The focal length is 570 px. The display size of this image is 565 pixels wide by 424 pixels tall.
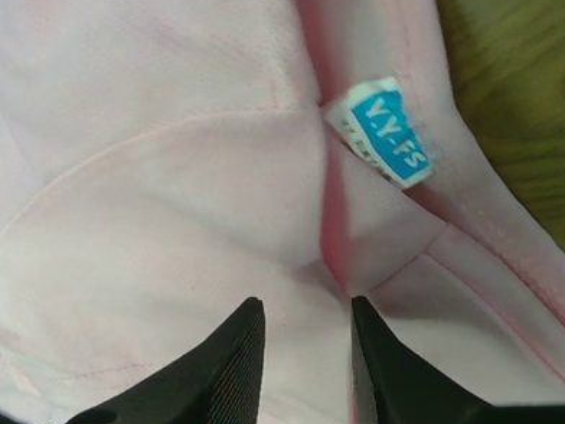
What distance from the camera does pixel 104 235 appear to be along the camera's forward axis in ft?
0.616

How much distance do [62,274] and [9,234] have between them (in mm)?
26

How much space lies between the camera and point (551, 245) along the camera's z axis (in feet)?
0.424

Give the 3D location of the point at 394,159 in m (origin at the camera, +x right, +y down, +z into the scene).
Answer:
(0.026, -0.012, 0.134)

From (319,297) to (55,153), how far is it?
0.300 ft

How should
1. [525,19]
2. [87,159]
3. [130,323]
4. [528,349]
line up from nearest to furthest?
[525,19], [528,349], [87,159], [130,323]

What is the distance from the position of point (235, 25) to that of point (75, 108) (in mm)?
58

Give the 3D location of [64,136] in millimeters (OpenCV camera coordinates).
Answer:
(-64, -22, 173)

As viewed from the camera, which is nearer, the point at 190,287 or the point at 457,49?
the point at 457,49

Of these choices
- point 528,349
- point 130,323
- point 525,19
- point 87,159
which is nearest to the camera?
point 525,19

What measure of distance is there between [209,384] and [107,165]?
3.92 inches

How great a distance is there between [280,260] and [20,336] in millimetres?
125

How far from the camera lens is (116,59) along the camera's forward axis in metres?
0.149

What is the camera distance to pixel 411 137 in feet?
0.421

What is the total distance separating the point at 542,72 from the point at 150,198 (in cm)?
11.1

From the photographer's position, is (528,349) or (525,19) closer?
(525,19)

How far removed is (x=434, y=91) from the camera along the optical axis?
4.74 inches

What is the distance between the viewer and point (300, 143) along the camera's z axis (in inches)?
5.51

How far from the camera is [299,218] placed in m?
0.150

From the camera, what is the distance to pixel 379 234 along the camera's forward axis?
0.477 ft

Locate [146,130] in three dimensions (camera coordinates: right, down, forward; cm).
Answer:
(-3.7, -2.2, 15.8)

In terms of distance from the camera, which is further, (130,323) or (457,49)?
(130,323)

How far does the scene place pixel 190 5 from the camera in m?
0.133
